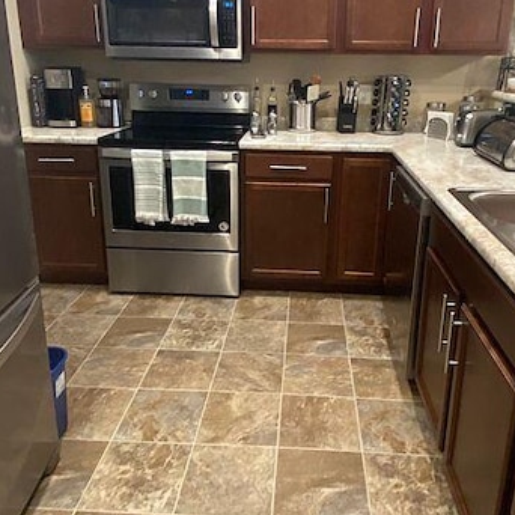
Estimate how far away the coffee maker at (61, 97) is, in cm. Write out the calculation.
Edge pixels: (64, 66), (64, 127)
Actual size ≈ 37.2 cm
Size in pixels = 127 − 66 = 61 px
Focal length ≈ 540 px
Distance = focal length × actual size / size in pixels = 540 × 37.2 / 61 = 329.3 cm
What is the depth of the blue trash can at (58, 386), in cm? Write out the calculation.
Edge pixels: (58, 346), (59, 437)
Actual size ≈ 32.6 cm
Size in pixels = √((59 − 58)² + (437 − 346)²) = 91 px
Distance = focal length × actual size / size in pixels = 540 × 32.6 / 91 = 193.5 cm
